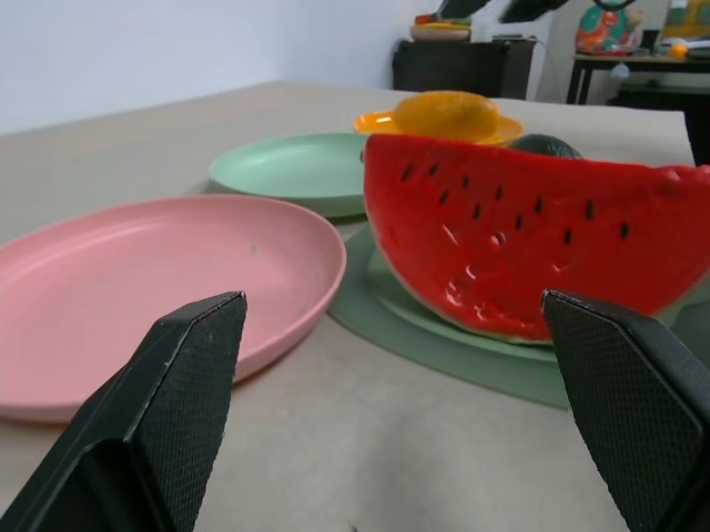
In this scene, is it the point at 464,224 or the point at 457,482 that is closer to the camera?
the point at 457,482

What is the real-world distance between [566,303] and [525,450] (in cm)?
8.1

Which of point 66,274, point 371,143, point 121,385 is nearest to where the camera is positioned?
point 121,385

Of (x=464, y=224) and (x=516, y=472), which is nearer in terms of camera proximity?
(x=516, y=472)

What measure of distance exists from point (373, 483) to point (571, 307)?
0.288 ft

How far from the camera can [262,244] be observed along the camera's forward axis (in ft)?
0.898

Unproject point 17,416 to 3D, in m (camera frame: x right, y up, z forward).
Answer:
(-0.117, -0.051, 0.150)

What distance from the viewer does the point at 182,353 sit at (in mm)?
70

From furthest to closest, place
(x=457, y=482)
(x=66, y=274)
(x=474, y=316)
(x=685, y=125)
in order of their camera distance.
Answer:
(x=685, y=125)
(x=66, y=274)
(x=474, y=316)
(x=457, y=482)

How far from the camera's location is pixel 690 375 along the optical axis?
0.062 m

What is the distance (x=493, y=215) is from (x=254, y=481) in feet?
0.436

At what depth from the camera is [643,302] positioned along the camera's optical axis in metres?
0.150

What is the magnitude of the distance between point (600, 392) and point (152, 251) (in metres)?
0.261

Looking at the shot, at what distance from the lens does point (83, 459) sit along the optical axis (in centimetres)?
5.4

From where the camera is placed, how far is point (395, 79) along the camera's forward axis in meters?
1.119

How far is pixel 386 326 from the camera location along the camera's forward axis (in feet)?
0.684

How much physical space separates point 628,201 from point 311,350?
0.138 metres

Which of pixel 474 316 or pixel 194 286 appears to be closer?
pixel 474 316

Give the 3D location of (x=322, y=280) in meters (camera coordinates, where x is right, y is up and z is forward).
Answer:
(-0.017, -0.007, 0.226)

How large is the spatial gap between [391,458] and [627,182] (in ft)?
0.416

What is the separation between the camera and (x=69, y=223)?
0.274 meters

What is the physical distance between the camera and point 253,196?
0.951 ft

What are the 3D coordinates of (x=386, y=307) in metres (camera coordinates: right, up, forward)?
(0.016, -0.020, 0.220)
